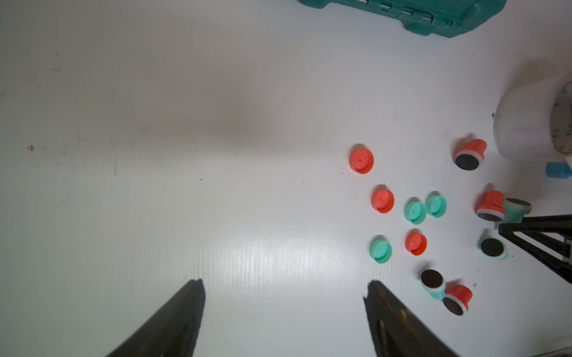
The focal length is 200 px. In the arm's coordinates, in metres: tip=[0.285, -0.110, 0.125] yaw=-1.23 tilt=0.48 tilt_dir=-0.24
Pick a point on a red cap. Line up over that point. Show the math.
Red cap: at (362, 156)
Where the gripper would land: (255, 221)
Error right in the picture ≈ 0.120 m
Error up in the picture ≈ 0.061 m
Picture right, in the arm's axes = (cos(yaw), sin(yaw)) = (cos(-1.23), sin(-1.23)) = (0.334, -0.942)
Picture up, in the arm's axes = (-sin(yaw), cos(yaw)) = (0.942, 0.334)
Move = error right · picture right + error up · picture up = 0.120 · (0.334, -0.942) + 0.061 · (0.942, 0.334) = (0.098, -0.093) m
New position = tip + move = (0.285, -0.110) + (0.098, -0.093) = (0.383, -0.203) m
Length of the move = √(0.098² + (-0.093)²) = 0.135 m
Lined up already (within 0.02 m)? 0.135 ≥ 0.02, so no
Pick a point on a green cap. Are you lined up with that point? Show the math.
Green cap: at (436, 205)
Where the gripper would land: (255, 221)
Error right in the picture ≈ 0.232 m
Error up in the picture ≈ 0.004 m
Picture right, in the arm's axes = (cos(yaw), sin(yaw)) = (cos(-1.23), sin(-1.23)) = (0.334, -0.942)
Picture up, in the arm's axes = (-sin(yaw), cos(yaw)) = (0.942, 0.334)
Move = error right · picture right + error up · picture up = 0.232 · (0.334, -0.942) + 0.004 · (0.942, 0.334) = (0.081, -0.217) m
New position = tip + move = (0.285, -0.110) + (0.081, -0.217) = (0.366, -0.327) m
Length of the move = √(0.081² + (-0.217)²) = 0.232 m
Lined up (within 0.02 m)? 0.232 ≥ 0.02, so no
